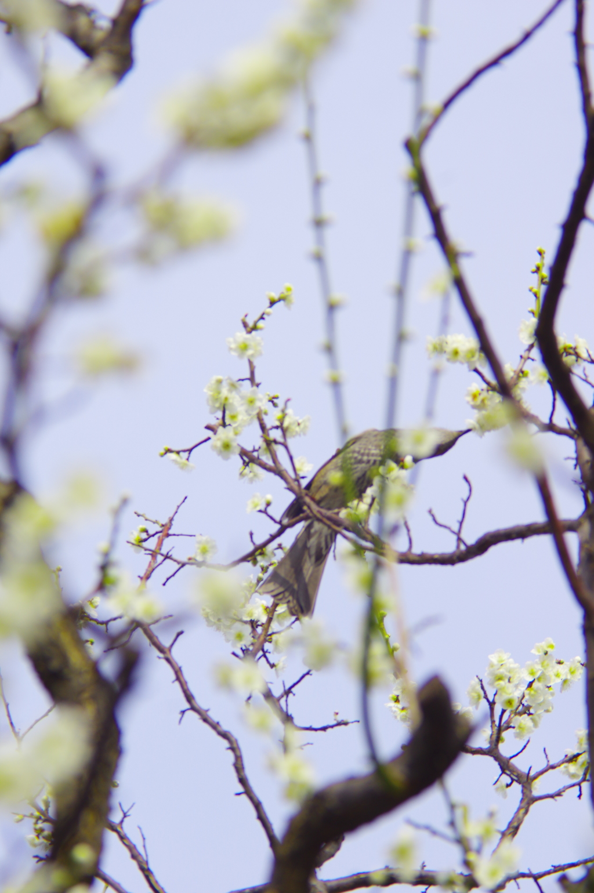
Query: Which is at less depth: the tree branch seen at (217, 730) or the dark brown branch seen at (102, 761)?
Result: the dark brown branch
Query: Tell me how far into the scene the thick branch seen at (485, 543) sits, measured from the camera. Roughly is fine.
Result: about 110 cm
Query: checking depth order, the point at (411, 766) or the point at (79, 700) nearer the camera?
Result: the point at (411, 766)
